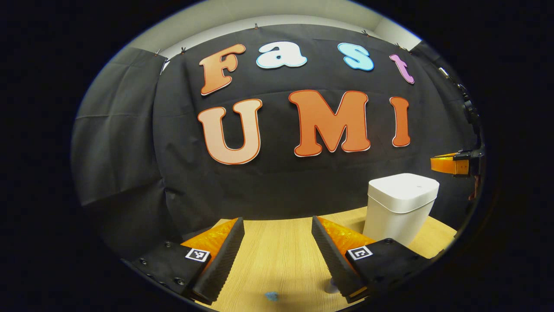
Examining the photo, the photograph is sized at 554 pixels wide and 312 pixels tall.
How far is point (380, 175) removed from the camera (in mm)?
543

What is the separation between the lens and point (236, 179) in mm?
602

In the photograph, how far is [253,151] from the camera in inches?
22.37

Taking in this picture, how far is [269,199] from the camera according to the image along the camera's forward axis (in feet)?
2.000

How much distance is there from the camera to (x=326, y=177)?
1.874ft

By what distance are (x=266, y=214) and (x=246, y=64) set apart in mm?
835

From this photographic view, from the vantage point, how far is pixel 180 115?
558 mm

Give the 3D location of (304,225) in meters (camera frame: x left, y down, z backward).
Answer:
(-0.131, 0.357, -0.576)

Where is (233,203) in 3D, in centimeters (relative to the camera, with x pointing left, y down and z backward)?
(21.3, 24.6, -62.7)

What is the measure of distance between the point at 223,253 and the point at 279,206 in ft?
1.880

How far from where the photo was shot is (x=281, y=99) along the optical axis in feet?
1.707

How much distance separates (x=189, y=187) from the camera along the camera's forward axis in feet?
1.960

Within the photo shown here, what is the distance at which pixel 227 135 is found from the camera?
574mm

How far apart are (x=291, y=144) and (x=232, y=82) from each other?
16.88 inches

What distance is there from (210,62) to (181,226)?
1054 mm

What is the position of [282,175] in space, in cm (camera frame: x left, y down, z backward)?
(-2.8, 7.9, -58.3)

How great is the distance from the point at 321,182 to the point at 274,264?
16.91 inches

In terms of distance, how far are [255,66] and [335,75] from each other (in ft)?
1.206
